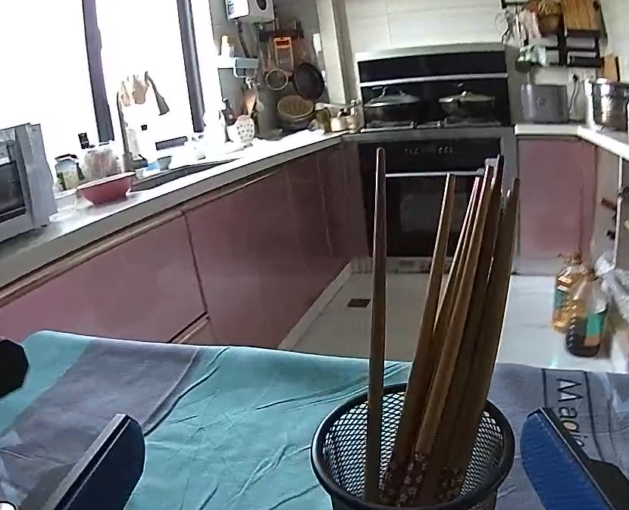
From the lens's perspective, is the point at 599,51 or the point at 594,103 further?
the point at 599,51

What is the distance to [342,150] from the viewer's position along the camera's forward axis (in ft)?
7.77

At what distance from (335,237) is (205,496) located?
2091 millimetres

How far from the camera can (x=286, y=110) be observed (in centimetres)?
270.3

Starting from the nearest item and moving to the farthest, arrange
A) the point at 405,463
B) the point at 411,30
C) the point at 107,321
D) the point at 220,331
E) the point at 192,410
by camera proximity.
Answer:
1. the point at 405,463
2. the point at 192,410
3. the point at 107,321
4. the point at 220,331
5. the point at 411,30

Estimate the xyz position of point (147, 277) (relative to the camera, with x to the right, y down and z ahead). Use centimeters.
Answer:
(-40.2, 5.0, 107.2)

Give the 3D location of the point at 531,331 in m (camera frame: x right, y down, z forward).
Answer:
(0.882, 0.300, 1.731)

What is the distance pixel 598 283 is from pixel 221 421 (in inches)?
61.26

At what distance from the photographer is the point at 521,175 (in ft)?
6.80

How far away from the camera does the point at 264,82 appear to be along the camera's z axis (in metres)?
2.59

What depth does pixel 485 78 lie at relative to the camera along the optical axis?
2301mm

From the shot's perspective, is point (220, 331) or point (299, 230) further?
point (299, 230)

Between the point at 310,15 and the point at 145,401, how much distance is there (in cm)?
277.7

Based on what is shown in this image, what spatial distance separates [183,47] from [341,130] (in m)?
0.99

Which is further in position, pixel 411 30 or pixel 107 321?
pixel 411 30

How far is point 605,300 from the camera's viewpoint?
4.735 ft

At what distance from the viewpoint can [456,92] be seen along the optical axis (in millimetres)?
2347

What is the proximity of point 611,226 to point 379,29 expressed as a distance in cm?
177.9

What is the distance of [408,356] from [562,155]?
48.07 inches

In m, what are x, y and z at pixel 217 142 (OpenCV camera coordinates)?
(-0.496, -0.577, 2.299)

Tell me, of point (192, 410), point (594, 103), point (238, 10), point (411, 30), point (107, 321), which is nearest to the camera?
point (192, 410)

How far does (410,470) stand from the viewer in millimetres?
195

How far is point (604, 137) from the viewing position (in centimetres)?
140.7
